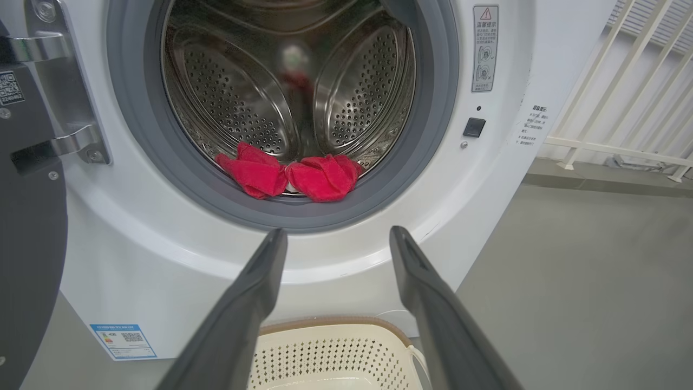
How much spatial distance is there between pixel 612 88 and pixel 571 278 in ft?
3.095

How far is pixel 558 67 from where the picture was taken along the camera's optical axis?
10.45 inches

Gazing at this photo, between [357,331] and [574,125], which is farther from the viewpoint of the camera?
[574,125]

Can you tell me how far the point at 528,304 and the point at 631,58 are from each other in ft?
3.996

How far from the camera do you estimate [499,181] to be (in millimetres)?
344

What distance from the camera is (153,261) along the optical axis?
1.006ft

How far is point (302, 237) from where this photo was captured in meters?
0.383

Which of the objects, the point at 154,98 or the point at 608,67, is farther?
the point at 608,67

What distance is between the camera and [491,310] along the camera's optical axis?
71.2cm

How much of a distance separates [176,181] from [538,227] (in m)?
1.344

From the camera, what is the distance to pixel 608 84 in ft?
3.814

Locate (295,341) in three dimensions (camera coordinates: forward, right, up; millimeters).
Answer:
(456, -89, -232)

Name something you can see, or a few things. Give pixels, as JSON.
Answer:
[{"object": "drum", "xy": [347, 97]}]

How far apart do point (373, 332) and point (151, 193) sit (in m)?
0.403

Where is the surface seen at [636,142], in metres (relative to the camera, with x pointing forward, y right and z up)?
(1.344, 1.563, 0.356)

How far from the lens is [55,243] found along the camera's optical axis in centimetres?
19.3

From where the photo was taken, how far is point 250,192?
34.4cm

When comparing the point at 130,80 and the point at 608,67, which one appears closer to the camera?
the point at 130,80
